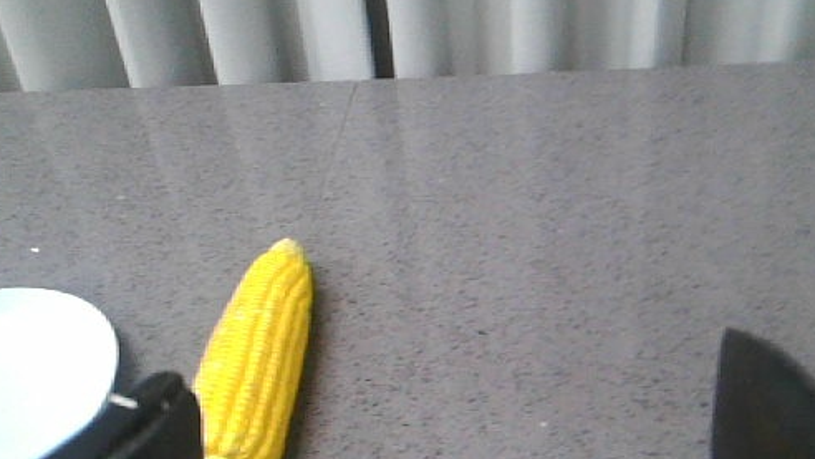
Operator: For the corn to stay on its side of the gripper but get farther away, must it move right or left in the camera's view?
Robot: left
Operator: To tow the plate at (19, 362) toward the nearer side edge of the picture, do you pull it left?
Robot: yes
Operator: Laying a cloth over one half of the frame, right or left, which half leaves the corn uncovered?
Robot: right
